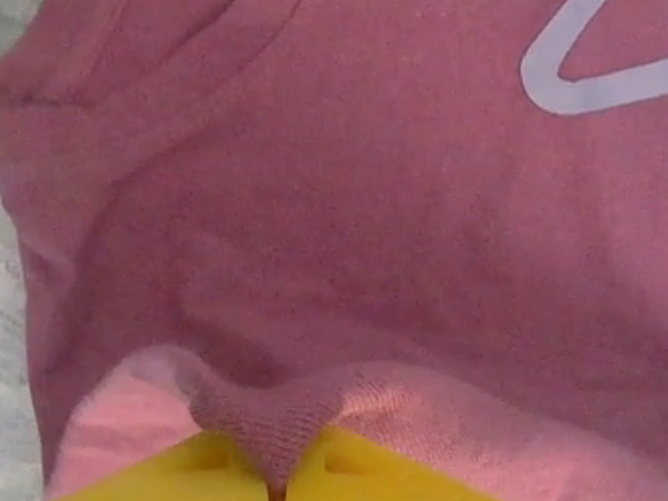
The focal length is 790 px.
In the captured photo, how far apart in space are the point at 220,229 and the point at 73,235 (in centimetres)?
4.3

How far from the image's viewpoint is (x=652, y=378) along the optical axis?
0.284 metres

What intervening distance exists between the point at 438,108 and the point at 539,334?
8.2 cm

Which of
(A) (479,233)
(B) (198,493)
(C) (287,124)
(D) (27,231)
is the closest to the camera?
(B) (198,493)

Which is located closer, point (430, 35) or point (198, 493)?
point (198, 493)

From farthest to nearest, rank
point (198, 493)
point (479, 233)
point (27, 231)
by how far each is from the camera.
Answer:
point (479, 233) > point (27, 231) > point (198, 493)

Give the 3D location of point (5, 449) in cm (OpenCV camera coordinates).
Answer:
(-9.4, 5.7, 22.5)

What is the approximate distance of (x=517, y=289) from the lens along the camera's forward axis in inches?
10.51

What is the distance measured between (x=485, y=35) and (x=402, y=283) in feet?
0.278

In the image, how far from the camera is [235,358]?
22.9 centimetres

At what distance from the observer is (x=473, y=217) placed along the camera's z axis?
0.849 ft

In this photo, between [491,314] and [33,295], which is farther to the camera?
[491,314]

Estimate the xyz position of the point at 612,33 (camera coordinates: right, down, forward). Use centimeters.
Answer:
(9.5, -7.4, 27.2)

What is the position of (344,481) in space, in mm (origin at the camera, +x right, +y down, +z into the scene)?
(1, 22, 78)

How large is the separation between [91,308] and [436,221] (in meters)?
0.109

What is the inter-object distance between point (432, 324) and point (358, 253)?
34mm

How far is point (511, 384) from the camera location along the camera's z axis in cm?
26.5

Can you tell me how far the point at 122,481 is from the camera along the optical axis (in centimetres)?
7.6

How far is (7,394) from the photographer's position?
22.4cm

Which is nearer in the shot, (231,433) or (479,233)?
(231,433)

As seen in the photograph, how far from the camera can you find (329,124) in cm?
24.1

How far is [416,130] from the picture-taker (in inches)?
9.83
